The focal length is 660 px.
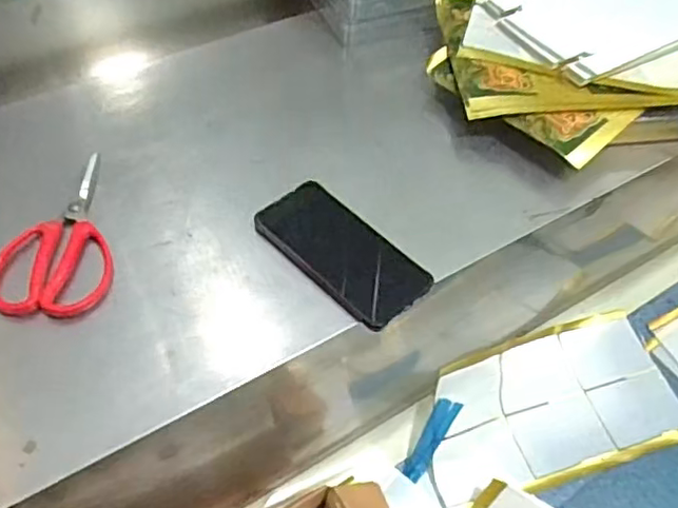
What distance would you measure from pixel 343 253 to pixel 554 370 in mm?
494

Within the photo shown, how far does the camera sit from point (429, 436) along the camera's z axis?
0.832 meters

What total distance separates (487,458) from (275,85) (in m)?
0.543

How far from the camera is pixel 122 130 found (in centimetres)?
67.1

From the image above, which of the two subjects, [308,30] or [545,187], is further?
[308,30]

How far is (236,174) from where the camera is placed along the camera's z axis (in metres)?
0.642

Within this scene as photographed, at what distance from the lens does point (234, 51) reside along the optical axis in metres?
0.762

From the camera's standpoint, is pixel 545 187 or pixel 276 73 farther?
pixel 276 73

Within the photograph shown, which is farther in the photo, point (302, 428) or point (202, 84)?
point (302, 428)

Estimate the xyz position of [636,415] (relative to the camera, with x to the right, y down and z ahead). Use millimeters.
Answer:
(417, 227, 917)

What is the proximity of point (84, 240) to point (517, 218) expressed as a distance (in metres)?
0.399

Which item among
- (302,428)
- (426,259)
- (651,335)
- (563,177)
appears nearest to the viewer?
(426,259)

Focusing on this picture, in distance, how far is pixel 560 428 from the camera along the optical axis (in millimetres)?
896

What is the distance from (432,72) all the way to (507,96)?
3.67 inches

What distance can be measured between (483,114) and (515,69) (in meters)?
0.087

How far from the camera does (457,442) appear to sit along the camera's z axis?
864 mm

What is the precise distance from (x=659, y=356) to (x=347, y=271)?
62.9 cm

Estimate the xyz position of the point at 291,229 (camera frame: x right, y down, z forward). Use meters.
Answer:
(-0.043, -0.023, 0.597)

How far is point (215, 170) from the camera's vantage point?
64.6 cm

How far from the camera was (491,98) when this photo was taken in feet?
2.189

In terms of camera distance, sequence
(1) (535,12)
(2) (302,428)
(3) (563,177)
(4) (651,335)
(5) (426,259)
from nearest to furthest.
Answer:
(5) (426,259), (3) (563,177), (1) (535,12), (2) (302,428), (4) (651,335)

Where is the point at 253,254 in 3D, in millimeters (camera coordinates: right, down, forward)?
(-76, 0, 586)

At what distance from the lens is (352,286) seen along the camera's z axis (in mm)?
582
